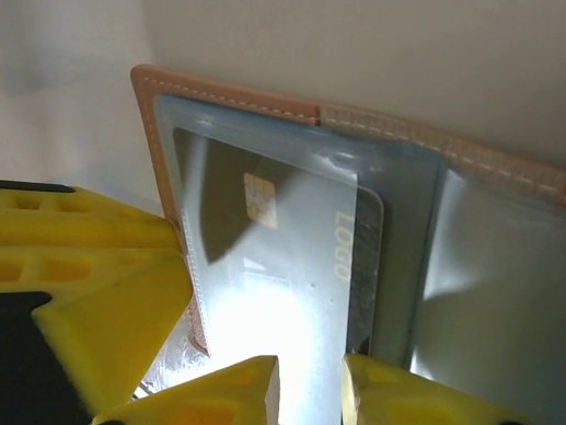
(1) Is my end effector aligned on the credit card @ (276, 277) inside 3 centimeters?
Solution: yes
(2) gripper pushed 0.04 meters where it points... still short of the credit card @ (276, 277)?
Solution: no
